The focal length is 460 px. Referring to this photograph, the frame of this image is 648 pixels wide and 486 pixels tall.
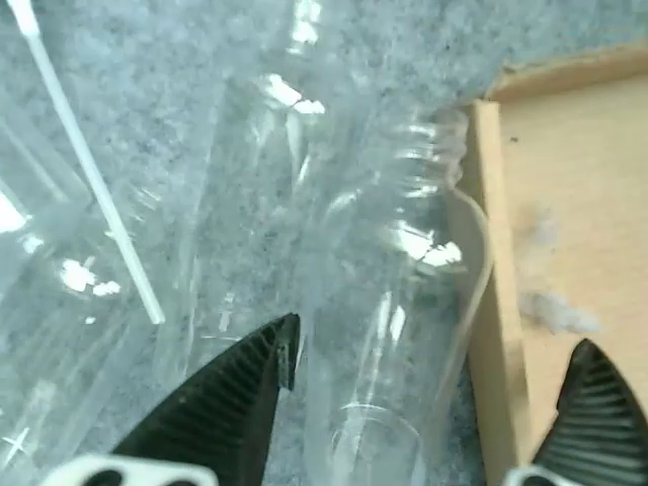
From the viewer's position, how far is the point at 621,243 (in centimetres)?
15.2

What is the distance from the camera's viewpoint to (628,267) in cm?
15.4

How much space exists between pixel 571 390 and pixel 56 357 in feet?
0.502

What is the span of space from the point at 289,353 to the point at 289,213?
4.9 centimetres

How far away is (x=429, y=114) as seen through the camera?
14.1cm

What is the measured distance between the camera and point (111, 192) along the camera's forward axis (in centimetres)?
14.2

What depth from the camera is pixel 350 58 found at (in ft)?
0.450

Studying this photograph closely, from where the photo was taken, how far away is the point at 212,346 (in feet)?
0.506

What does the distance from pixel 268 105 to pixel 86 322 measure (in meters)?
0.092

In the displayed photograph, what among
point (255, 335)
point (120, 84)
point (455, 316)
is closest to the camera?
point (255, 335)

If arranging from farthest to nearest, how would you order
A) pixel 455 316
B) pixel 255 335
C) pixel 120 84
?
pixel 455 316 → pixel 120 84 → pixel 255 335

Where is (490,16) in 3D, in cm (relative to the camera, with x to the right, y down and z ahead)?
(4.6, -6.8, 13.7)

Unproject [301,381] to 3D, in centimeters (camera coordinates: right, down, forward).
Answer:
(-1.2, 4.8, 15.8)

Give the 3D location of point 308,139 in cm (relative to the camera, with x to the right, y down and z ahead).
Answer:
(-0.9, -3.2, 14.1)

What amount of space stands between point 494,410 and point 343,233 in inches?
2.84

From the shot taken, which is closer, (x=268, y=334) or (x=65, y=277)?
(x=268, y=334)

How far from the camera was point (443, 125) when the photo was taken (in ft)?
0.461

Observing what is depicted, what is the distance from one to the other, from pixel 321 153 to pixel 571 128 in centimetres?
7.9

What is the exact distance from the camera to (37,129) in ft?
0.450

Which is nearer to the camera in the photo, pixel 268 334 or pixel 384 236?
pixel 268 334

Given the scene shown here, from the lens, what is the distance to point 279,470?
165 millimetres

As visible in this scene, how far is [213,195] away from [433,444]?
0.385 ft
